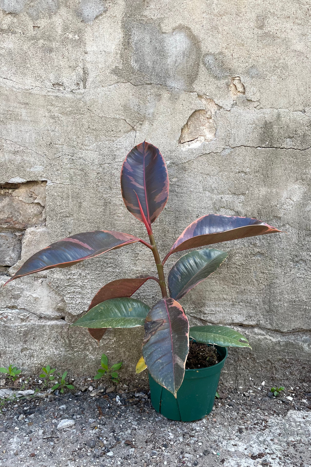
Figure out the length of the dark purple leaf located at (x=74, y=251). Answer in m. It's 0.250 metres long.
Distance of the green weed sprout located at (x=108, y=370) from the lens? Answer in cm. It's about 99.1 centimetres away.
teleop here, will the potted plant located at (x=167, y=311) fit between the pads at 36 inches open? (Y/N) Y
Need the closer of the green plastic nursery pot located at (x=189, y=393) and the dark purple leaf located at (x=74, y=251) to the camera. The dark purple leaf is closest.
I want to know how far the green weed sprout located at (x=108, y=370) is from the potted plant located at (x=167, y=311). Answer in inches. About 12.3 inches apart.
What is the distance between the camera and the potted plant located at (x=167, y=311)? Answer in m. Close to 0.770 metres.
